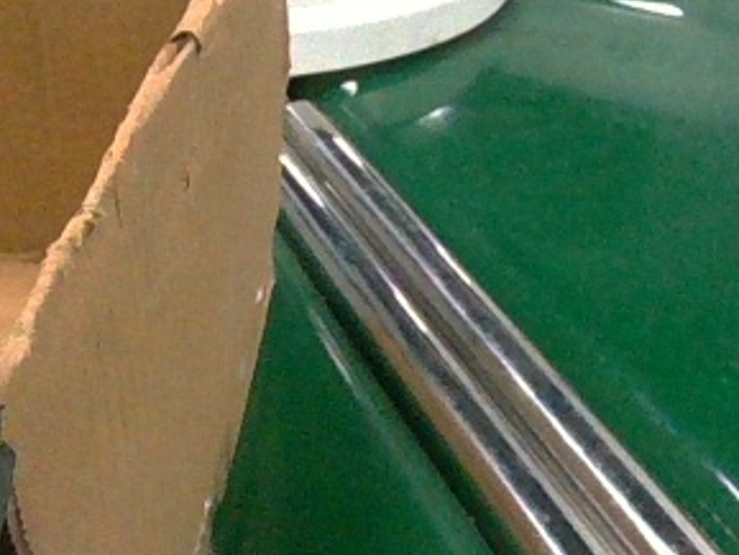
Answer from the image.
distance camera to point (400, 182):
24.2 in.
distance camera to point (11, 103):
17.5 in.
distance camera to point (167, 108):
8.8 in.
distance camera to the belt at (727, 170):
25.9 in.
distance camera to point (323, 34):
27.9 in.
distance camera to point (676, 108):
28.6 in.
